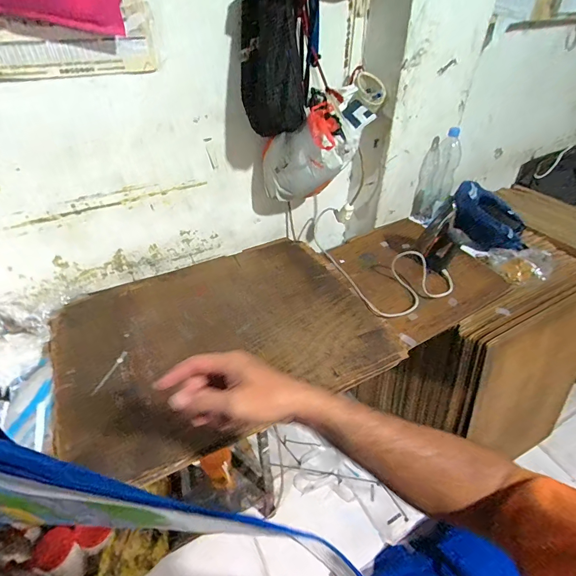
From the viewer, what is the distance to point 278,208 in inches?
51.05

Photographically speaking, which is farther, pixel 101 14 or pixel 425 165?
pixel 425 165

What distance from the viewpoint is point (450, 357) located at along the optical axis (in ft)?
3.33

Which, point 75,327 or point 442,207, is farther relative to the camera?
point 442,207

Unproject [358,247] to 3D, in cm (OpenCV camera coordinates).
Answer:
(26.0, -15.0, 131.9)

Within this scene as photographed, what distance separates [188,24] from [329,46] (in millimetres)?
425

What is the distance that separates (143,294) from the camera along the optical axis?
1.06 metres

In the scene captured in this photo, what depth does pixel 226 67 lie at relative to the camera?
3.129 ft

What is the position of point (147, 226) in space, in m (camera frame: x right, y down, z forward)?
(-0.443, -0.194, 1.121)

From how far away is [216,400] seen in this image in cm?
35.1

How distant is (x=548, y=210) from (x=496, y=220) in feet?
1.09

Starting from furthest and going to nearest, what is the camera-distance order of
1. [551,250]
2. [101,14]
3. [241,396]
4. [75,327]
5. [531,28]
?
[531,28] → [551,250] → [75,327] → [101,14] → [241,396]

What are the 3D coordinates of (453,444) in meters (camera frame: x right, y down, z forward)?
(0.174, 0.164, 0.375)

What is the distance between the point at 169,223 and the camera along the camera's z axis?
1.15m

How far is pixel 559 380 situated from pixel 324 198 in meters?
1.19

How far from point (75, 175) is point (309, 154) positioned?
62.5 cm

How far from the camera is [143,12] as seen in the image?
800 millimetres

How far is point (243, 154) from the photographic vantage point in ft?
3.79

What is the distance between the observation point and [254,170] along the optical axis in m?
1.19

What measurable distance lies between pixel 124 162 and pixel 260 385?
2.854ft

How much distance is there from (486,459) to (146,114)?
1018 mm

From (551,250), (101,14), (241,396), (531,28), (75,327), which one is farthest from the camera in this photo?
(531,28)
